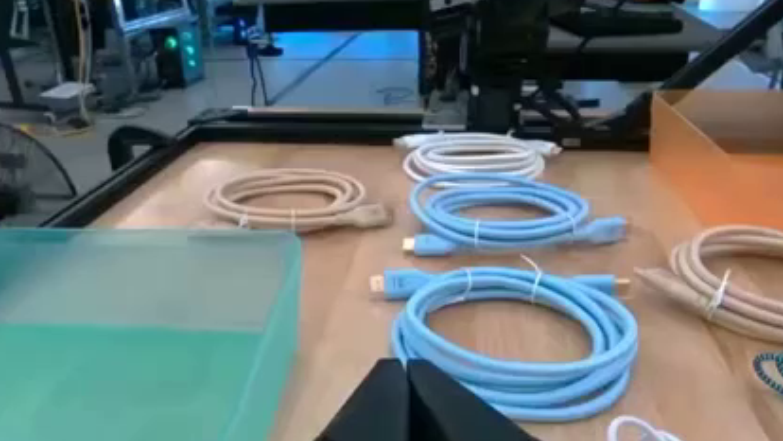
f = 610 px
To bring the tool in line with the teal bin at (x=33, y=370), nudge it left.
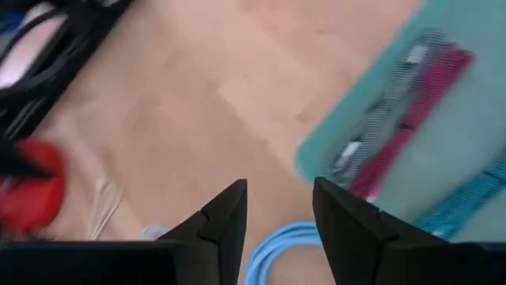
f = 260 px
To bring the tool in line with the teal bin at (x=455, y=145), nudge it right.
